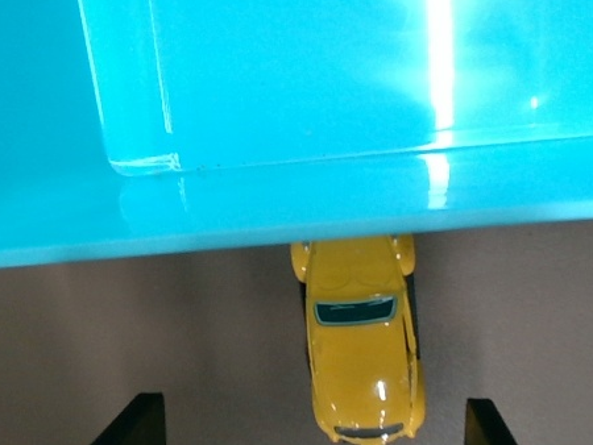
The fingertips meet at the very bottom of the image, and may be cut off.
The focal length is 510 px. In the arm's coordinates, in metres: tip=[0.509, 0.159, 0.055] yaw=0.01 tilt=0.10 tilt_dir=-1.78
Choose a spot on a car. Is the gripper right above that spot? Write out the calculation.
Car: at (361, 360)
Going straight down, the gripper lands at: (322, 380)
Gap right in the picture: about 0.015 m
Gap up in the picture: about 0.009 m
Picture right, in the arm's axes = (cos(yaw), sin(yaw)) = (cos(0.01), sin(0.01)) = (1.000, 0.010)
Picture up, in the arm's axes = (-sin(yaw), cos(yaw)) = (-0.010, 1.000)
Move = gap right * picture right + gap up * picture up = 0.015 * (1.000, 0.010) + 0.009 * (-0.010, 1.000) = (0.015, 0.009) m
Target = tip + move = (0.509, 0.159) + (0.015, 0.009) = (0.524, 0.168) m
Length of the move = sqrt(0.015^2 + 0.009^2) = 0.017 m
Lined up (within 0.02 m)? 0.017 < 0.02, so yes
